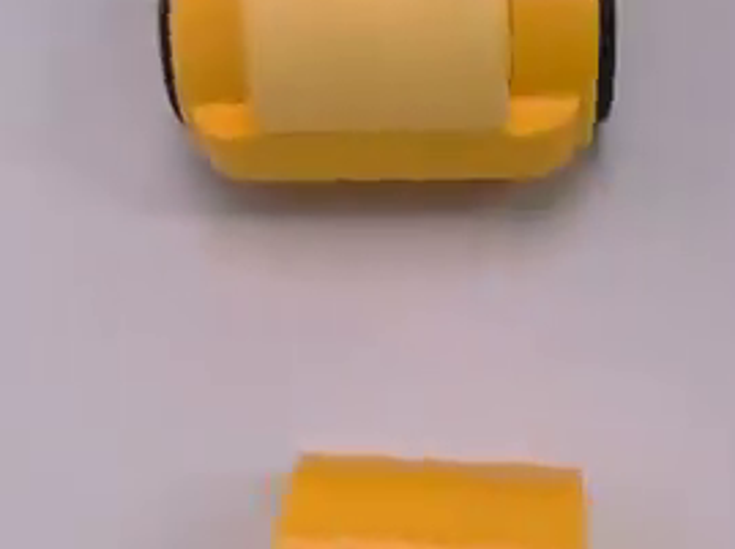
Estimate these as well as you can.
From where this photo was taken, how far away is point (225,457)? Measure in cm. 13.6 cm
Work out how far point (419,162) is from the camera's viewpoint. Measure in cm. 14.4 cm
Point (359,348) is how far from the camera? Measure in cm. 14.3 cm
What distance is point (266,452) from the camera at? Measure in cm. 13.6 cm
